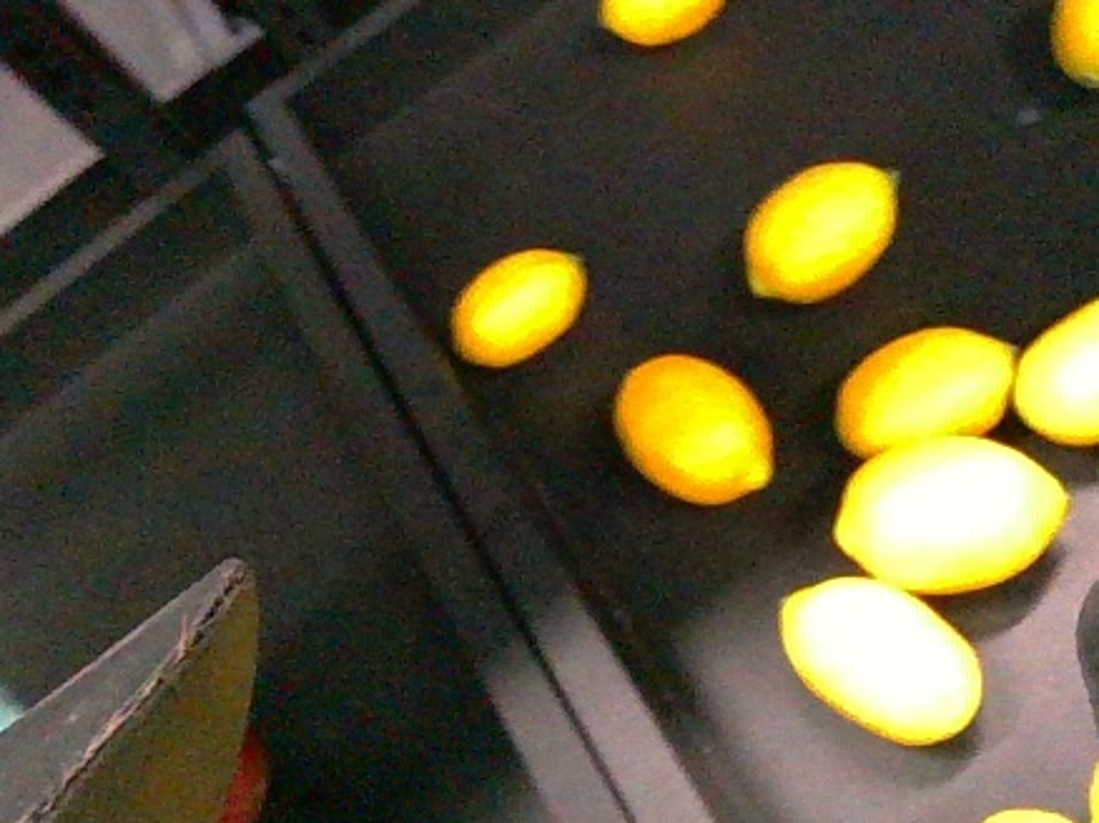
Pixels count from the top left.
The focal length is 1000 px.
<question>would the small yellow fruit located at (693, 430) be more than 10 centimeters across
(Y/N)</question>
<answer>N.</answer>
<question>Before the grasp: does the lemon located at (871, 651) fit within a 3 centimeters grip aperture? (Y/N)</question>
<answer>N.</answer>
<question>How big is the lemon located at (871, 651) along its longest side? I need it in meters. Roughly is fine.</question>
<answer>The longest visible dimension of the lemon located at (871, 651) is 0.08 meters.</answer>
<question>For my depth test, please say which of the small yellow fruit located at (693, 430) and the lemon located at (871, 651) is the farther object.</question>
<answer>Out of the small yellow fruit located at (693, 430) and the lemon located at (871, 651), the one further from the camera is the small yellow fruit.</answer>
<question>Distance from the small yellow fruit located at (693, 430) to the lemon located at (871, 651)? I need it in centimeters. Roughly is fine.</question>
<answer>The small yellow fruit located at (693, 430) lies at a distance from the lemon located at (871, 651) of about 13 centimeters.</answer>
